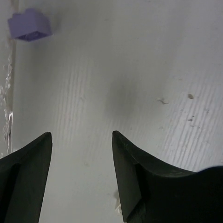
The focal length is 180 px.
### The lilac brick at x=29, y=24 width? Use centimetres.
4.3 centimetres

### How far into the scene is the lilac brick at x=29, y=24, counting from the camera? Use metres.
0.183 metres

